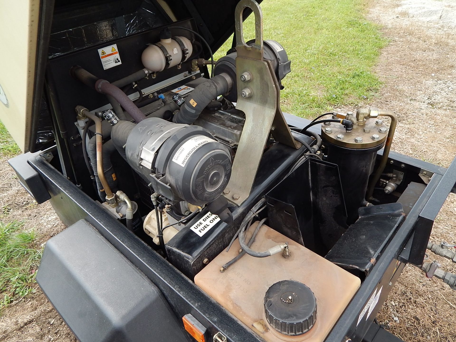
Question: From the camera, how far is the air filter canister at (x=179, y=160), in cm?
Answer: That's 113 cm.

Question: At what distance from the camera does point (x=244, y=169) appear, in cm?
Answer: Somewhere near 143 cm.

Question: How far off is point (x=240, y=134) from whoever took this picture, in cm?
Answer: 146 cm, roughly.

